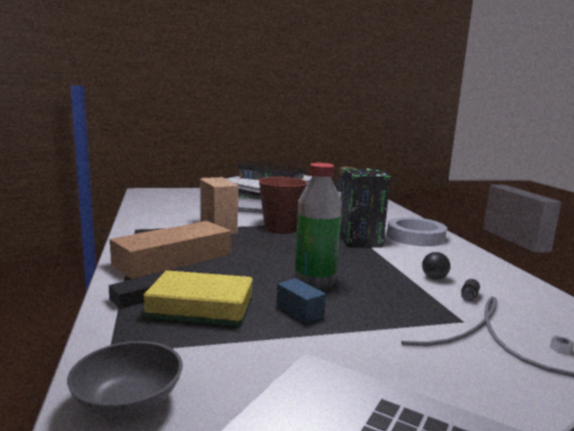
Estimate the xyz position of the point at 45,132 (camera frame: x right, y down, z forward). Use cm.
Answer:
(-134.6, -46.2, 260.3)

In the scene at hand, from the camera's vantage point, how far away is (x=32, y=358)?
1.740m

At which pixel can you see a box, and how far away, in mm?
(364,207), 772 mm

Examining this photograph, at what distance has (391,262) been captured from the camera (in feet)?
2.396

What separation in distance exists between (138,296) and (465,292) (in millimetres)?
406

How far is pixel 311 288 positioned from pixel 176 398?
21.1 centimetres

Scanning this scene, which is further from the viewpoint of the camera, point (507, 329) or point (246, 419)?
point (507, 329)

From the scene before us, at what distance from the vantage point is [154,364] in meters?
0.414

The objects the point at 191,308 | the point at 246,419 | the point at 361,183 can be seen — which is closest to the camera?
the point at 246,419

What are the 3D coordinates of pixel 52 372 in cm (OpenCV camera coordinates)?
(-83.9, 55.9, 166.6)

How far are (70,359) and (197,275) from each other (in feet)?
0.568

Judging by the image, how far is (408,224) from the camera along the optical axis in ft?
2.941

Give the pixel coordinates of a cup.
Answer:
[281,203]

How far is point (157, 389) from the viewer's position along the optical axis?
39.5cm

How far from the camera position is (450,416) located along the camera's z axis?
36.6 centimetres

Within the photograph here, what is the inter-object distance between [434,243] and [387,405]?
19.15 inches

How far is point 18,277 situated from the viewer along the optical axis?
8.009 ft

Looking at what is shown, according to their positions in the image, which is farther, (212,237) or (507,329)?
(212,237)

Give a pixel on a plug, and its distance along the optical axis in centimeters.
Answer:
(470, 290), 59.3 centimeters

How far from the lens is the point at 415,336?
0.508 m
